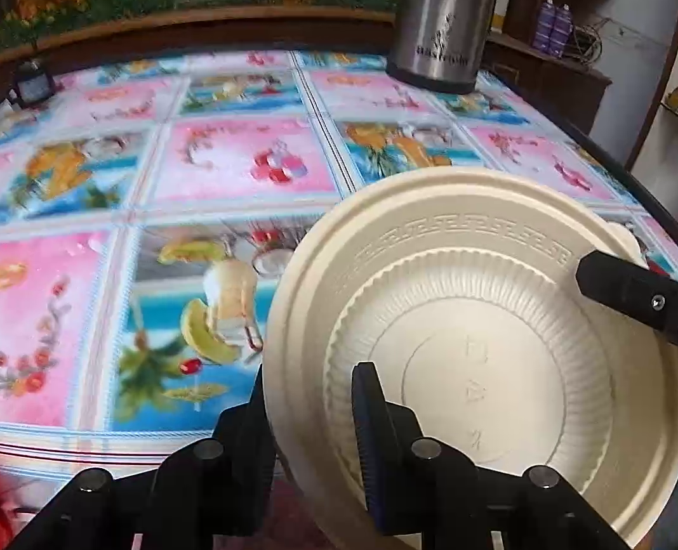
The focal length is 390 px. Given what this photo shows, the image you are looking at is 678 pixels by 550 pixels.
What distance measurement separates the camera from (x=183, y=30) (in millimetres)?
933

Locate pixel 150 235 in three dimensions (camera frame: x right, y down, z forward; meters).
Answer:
(-0.110, -0.023, 0.209)

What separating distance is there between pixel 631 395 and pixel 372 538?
0.11m

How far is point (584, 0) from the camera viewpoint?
1.06m

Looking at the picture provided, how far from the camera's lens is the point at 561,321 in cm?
15.2

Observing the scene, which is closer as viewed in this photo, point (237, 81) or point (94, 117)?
point (94, 117)

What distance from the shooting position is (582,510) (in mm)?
55

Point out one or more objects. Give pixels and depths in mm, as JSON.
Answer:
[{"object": "fruit-print tablecloth", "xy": [81, 251], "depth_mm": 193}, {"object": "cream bowl", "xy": [475, 365], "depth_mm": 162}]

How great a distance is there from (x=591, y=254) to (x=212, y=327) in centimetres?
16.4

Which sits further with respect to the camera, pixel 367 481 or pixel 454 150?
pixel 454 150

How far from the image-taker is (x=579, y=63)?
1175 mm

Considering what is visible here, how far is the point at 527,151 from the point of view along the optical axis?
362 mm

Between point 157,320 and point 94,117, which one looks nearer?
point 157,320

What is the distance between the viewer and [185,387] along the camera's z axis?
0.15 metres

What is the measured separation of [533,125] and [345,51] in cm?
31.0

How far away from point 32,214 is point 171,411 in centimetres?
19.2

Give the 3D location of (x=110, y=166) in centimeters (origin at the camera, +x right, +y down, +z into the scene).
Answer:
(-17.7, -8.5, 26.0)

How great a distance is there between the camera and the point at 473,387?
15.9 cm
